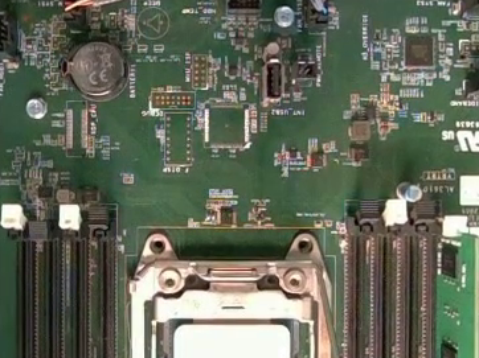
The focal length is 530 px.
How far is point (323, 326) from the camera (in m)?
0.198
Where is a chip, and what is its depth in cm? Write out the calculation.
Pixel: (418, 44)
Opposite edges: (418, 35), (418, 68)
Size in pixels = 68 − 35 = 33 px
Actual size ≈ 1.3 cm
Distance from the camera = focal length × actual size ÷ size in pixels = 530 × 1.3 ÷ 33 = 20.9 cm
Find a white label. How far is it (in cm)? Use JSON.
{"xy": [474, 188], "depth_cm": 19.9}
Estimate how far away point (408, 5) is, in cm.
20.0
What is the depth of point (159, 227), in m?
0.199
